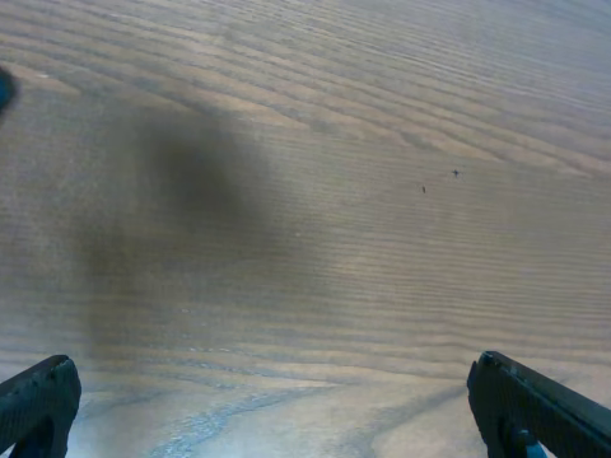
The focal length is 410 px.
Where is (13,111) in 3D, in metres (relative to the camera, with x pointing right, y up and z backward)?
(-0.180, 0.072, -0.239)

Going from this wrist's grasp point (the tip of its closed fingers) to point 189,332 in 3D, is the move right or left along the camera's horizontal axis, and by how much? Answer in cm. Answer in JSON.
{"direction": "left", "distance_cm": 6.1}

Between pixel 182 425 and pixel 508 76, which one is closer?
pixel 182 425

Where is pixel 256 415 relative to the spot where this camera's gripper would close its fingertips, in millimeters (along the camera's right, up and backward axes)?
(-21, -76, -145)

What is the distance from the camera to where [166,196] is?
25.9 centimetres

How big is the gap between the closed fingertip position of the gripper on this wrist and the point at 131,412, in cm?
16.4

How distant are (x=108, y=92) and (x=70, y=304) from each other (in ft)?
0.461

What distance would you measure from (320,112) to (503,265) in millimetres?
190

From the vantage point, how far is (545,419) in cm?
7.4

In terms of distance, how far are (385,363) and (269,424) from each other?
87 millimetres

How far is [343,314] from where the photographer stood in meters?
0.279

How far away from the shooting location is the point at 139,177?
25.6cm

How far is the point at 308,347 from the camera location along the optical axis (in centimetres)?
26.4

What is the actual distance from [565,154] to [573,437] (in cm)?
41.3

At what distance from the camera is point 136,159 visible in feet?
0.848

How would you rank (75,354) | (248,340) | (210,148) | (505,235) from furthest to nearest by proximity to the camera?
(505,235), (210,148), (248,340), (75,354)

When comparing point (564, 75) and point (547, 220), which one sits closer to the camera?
point (547, 220)

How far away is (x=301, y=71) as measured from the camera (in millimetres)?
327

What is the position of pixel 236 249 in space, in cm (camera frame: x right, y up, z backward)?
(-4.6, -1.4, -26.5)

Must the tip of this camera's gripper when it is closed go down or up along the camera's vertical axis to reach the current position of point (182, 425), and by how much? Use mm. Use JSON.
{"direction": "down", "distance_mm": 76}

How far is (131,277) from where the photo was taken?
0.237 m

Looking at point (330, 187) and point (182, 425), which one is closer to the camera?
point (182, 425)

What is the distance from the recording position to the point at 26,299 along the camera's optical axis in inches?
8.40

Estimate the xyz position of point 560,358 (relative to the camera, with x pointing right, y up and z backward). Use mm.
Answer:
(199, -101, -336)

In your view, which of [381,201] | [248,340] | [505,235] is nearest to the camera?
[248,340]

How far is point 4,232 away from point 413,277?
265mm

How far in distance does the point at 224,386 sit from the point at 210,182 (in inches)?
5.06
